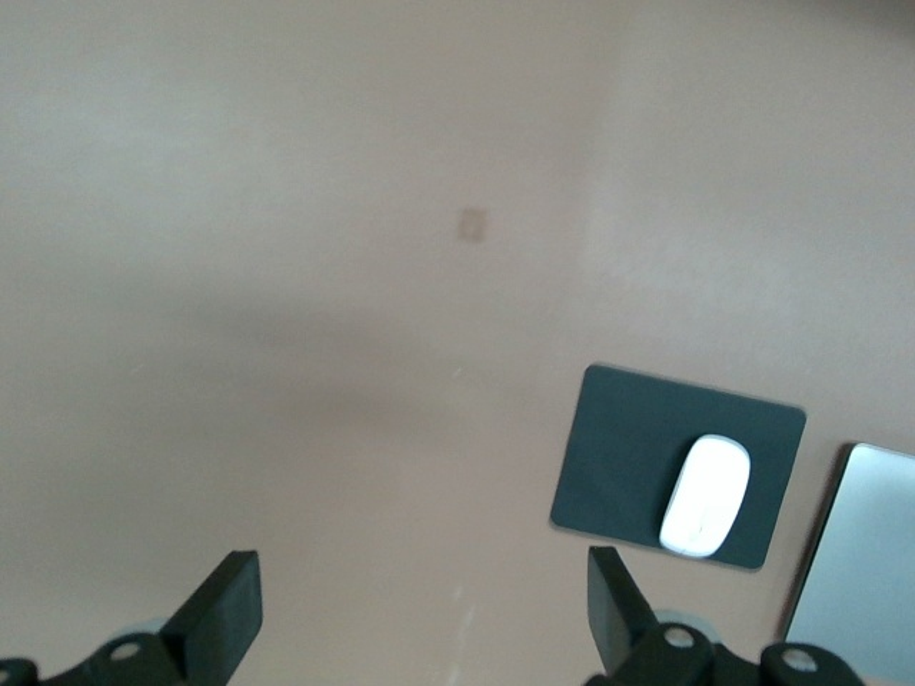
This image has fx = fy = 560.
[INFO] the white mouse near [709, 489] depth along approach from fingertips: 33.5 centimeters.
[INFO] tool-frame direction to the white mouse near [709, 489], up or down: Down.
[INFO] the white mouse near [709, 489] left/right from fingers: Right 23.7 centimeters.
